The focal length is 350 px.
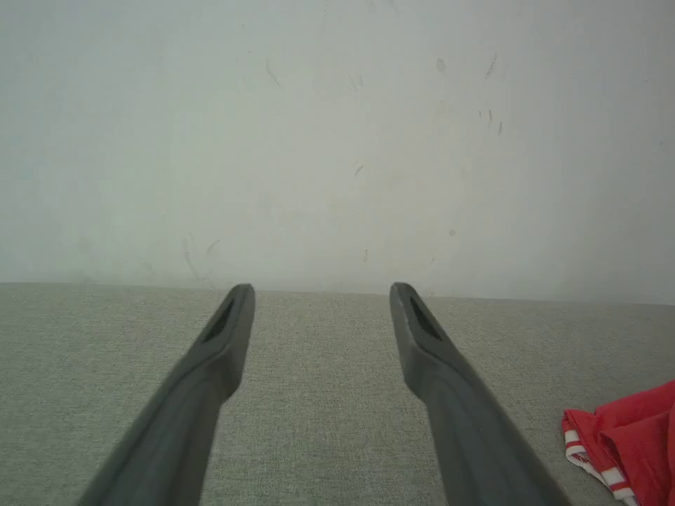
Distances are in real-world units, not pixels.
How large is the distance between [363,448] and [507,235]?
0.43 meters

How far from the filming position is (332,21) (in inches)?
14.88

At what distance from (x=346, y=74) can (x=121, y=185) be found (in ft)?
1.07

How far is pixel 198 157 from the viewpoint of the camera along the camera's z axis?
1.446ft

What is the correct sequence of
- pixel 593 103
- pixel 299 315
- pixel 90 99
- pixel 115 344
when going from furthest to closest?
pixel 593 103 → pixel 90 99 → pixel 299 315 → pixel 115 344

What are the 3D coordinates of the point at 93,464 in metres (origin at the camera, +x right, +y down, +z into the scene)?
(-0.136, 0.117, 0.187)

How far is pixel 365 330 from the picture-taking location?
1.091ft

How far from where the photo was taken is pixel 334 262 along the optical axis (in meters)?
0.54

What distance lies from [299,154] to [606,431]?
404 mm

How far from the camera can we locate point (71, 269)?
20.08 inches

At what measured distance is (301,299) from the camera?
1.257 ft

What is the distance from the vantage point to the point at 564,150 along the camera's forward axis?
0.48 meters

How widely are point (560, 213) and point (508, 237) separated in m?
0.08

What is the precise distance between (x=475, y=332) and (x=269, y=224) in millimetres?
303

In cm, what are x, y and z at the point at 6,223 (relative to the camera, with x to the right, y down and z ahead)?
(-46.7, -4.1, 46.5)

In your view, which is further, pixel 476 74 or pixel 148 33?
pixel 476 74

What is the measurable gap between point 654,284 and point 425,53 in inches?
23.46

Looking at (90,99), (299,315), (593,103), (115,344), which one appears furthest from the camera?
(593,103)

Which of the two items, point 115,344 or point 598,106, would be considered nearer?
point 115,344

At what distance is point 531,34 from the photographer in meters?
0.40

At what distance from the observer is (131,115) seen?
1.344ft

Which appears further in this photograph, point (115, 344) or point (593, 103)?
point (593, 103)

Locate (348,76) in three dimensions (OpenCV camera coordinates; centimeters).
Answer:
(1.2, -21.2, 40.6)
